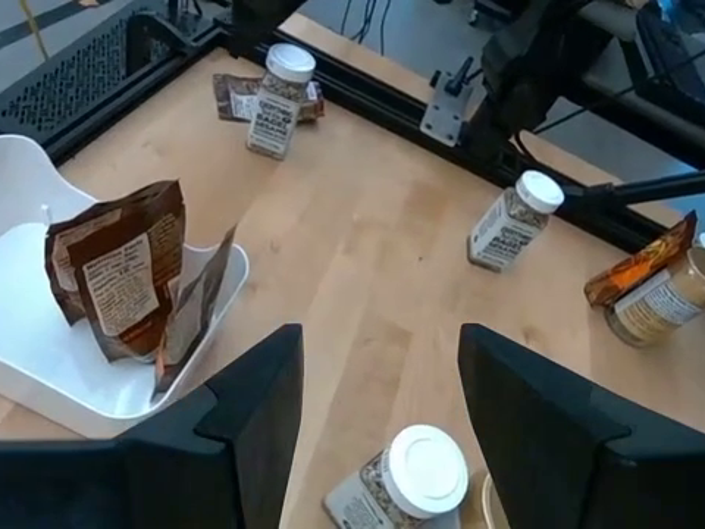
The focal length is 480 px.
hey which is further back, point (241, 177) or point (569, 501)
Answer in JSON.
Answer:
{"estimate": "point (241, 177)"}
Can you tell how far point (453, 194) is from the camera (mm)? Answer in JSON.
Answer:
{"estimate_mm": 584}
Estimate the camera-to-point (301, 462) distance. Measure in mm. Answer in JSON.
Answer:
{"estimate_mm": 329}
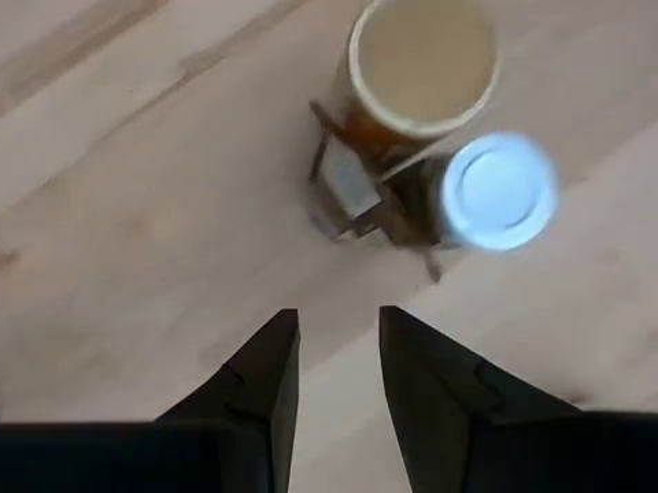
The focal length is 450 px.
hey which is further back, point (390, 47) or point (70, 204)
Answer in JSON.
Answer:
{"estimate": "point (70, 204)"}
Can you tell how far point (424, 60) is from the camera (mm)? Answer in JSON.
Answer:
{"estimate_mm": 171}
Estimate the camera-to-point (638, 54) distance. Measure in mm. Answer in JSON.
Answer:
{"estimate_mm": 300}
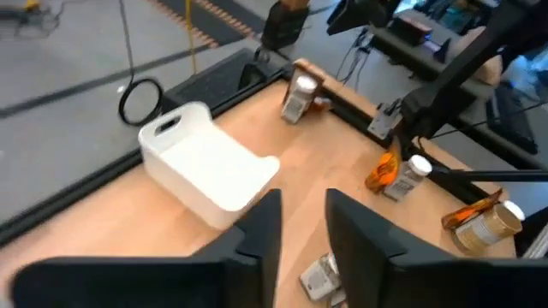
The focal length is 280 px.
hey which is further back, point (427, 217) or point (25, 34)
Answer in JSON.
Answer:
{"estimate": "point (25, 34)"}
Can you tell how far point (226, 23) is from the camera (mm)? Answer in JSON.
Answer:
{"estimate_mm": 2622}
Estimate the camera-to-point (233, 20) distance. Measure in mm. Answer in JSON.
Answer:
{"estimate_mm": 2720}
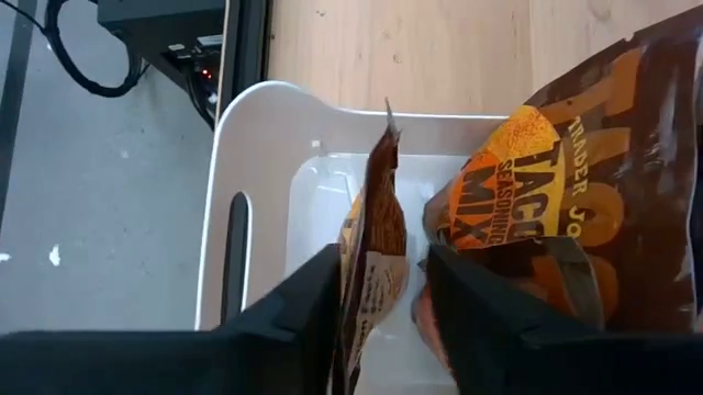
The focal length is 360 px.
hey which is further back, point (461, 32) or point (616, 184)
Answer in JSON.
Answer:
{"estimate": "point (461, 32)"}
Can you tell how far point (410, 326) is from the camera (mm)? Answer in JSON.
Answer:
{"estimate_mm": 190}
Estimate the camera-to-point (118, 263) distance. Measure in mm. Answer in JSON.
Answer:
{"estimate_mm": 1078}
